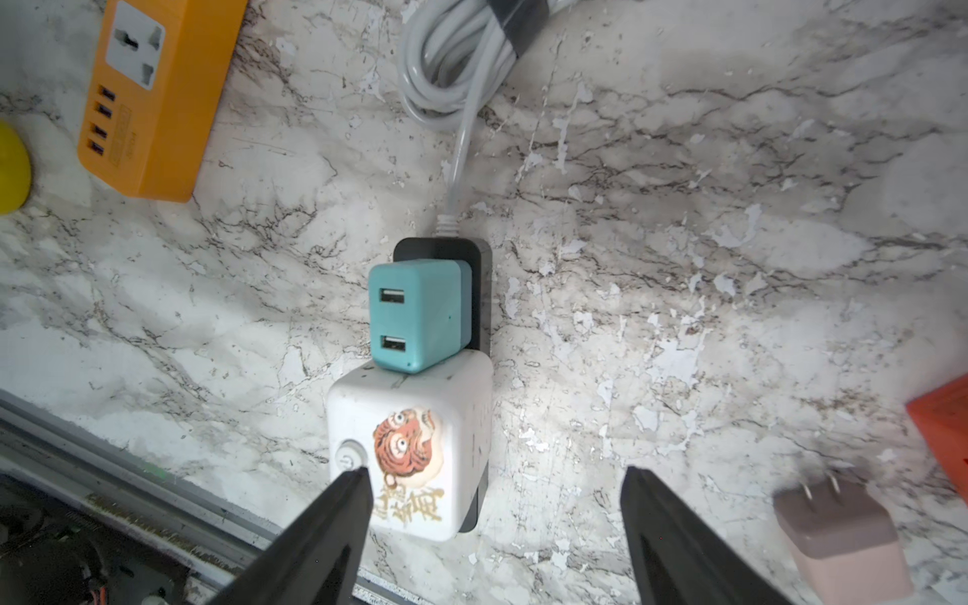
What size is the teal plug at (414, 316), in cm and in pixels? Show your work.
Real size ≈ 4.7 cm
Edge pixels: (370, 316), (470, 316)
Size in pixels = 470 - 370 = 100 px
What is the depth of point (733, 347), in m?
0.188
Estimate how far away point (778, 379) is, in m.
0.186
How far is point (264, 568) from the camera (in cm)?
6.1
